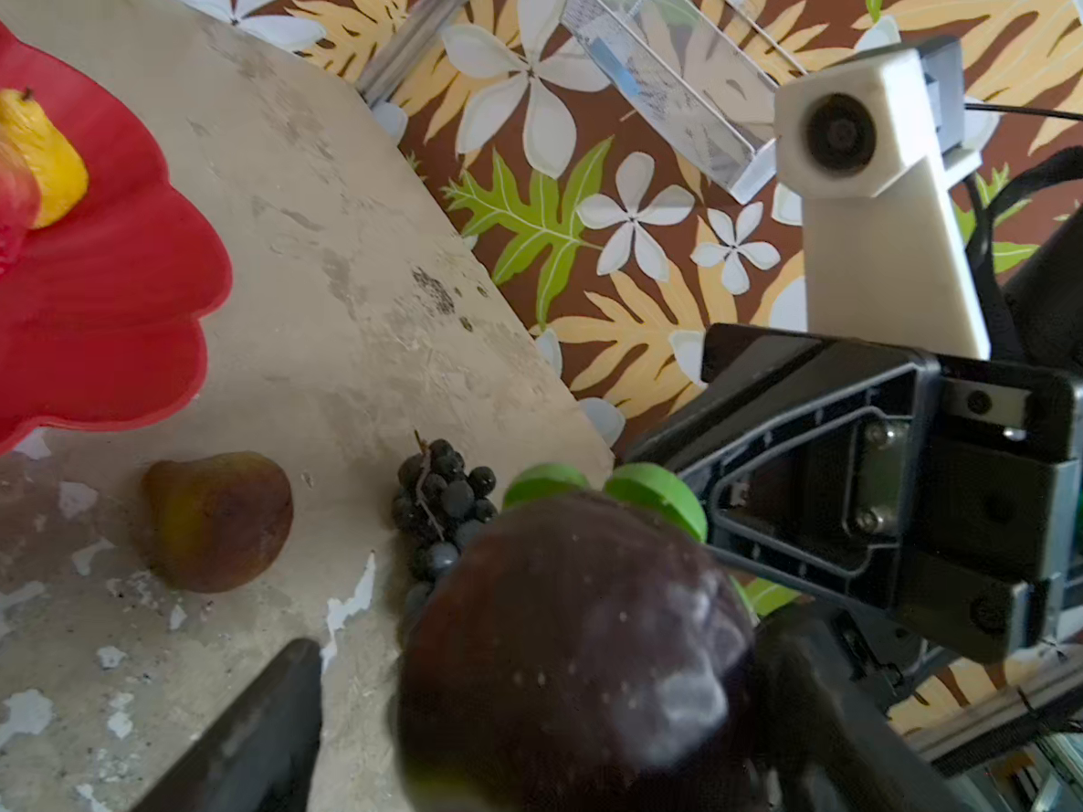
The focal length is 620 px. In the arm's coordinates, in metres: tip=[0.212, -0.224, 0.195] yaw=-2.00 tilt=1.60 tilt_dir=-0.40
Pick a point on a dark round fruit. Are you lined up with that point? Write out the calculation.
Dark round fruit: at (573, 712)
Spot straight below the gripper: (543, 683)
Offset right in the image ≈ -0.004 m
Offset up in the image ≈ -0.012 m
Image right, in the arm's axes = (cos(yaw), sin(yaw)) = (cos(-2.00), sin(-2.00)) = (-0.416, -0.909)
Image up, in the arm's axes = (-sin(yaw), cos(yaw)) = (0.909, -0.416)
Move = offset right × image right + offset up × image up = -0.004 × (-0.416, -0.909) + (-0.012) × (0.909, -0.416) = (-0.009, 0.009) m
Target = tip + move = (0.212, -0.224) + (-0.009, 0.009) = (0.203, -0.215) m
Distance to move = √((-0.009)² + 0.009²) = 0.013 m
Lined up (within 0.02 m)? 0.013 < 0.02, so yes
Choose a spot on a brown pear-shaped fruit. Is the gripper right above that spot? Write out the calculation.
Brown pear-shaped fruit: at (220, 500)
Spot straight below the gripper: (543, 683)
Offset right in the image ≈ -0.036 m
Offset up in the image ≈ 0.131 m
Image right, in the arm's axes = (cos(yaw), sin(yaw)) = (cos(-2.00), sin(-2.00)) = (-0.416, -0.909)
Image up, in the arm's axes = (-sin(yaw), cos(yaw)) = (0.909, -0.416)
Move = offset right × image right + offset up × image up = -0.036 × (-0.416, -0.909) + 0.131 × (0.909, -0.416) = (0.134, -0.022) m
Target = tip + move = (0.212, -0.224) + (0.134, -0.022) = (0.346, -0.246) m
Distance to move = √(0.134² + (-0.022)²) = 0.136 m
Lined up (within 0.02 m)? 0.136 ≥ 0.02, so no
